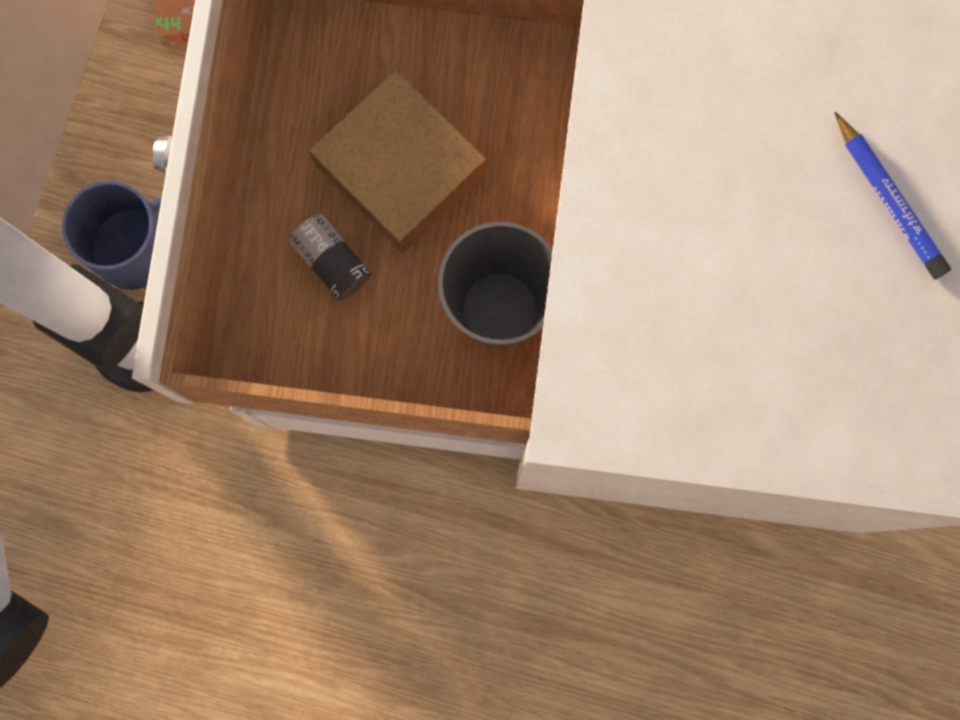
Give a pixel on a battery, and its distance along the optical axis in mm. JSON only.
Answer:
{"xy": [329, 257], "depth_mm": 1028}

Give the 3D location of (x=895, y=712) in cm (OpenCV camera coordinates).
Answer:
(36.3, 30.8, 117.8)

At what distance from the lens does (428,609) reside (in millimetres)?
1193

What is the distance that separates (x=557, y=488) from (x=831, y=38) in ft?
1.39

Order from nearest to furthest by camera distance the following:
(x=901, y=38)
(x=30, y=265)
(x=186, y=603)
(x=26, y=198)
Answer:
(x=30, y=265), (x=901, y=38), (x=186, y=603), (x=26, y=198)

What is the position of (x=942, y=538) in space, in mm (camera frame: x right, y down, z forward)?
(411, 159, 1200)

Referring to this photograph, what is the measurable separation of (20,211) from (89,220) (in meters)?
0.88

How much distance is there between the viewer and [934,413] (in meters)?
0.89

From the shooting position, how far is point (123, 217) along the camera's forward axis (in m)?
1.24

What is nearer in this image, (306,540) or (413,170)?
(413,170)

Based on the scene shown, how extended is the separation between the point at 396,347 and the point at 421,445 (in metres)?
0.16

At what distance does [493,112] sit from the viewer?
3.541 ft

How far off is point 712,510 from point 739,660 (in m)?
0.14

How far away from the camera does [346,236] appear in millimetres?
1065

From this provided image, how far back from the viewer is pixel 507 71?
1.08 m

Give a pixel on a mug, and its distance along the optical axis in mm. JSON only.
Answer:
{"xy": [113, 232], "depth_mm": 1241}

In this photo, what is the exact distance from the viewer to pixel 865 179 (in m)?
0.91

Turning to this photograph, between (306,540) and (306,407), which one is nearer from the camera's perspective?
(306,407)

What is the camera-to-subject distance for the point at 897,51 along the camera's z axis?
36.44 inches
